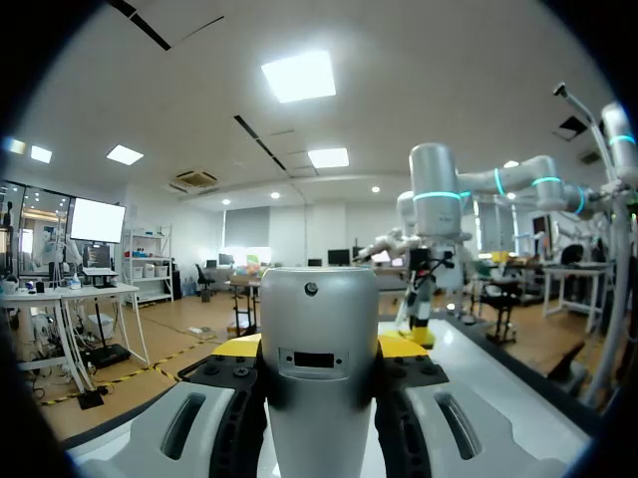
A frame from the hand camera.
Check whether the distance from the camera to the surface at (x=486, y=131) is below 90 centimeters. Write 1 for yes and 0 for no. 0
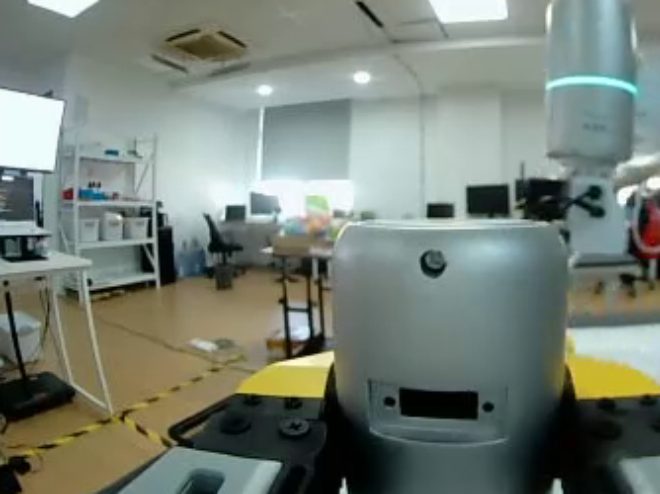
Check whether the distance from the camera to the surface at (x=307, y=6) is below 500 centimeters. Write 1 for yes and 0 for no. 1
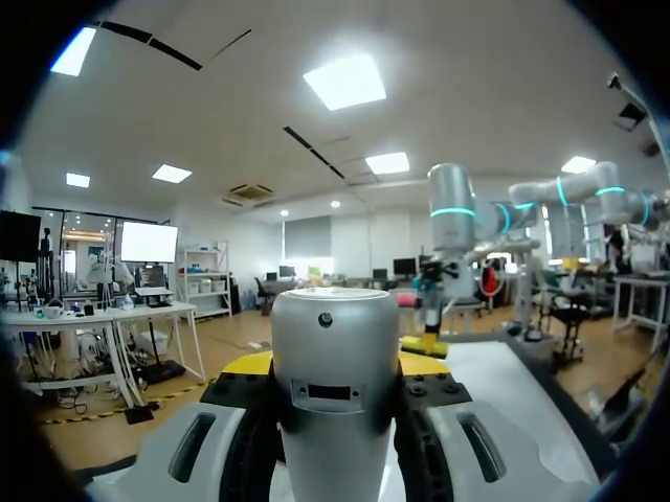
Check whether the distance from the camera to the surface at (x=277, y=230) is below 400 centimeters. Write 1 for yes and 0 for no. 0
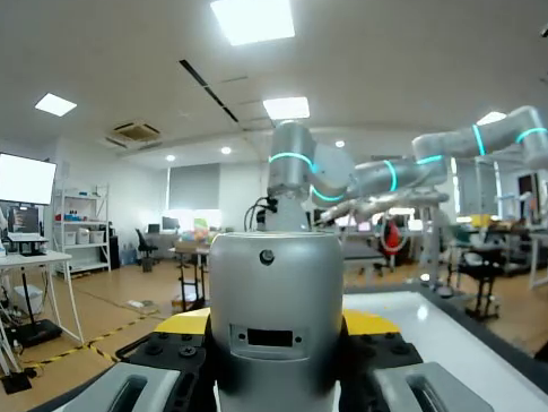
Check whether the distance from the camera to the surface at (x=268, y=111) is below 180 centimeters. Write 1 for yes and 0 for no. 0
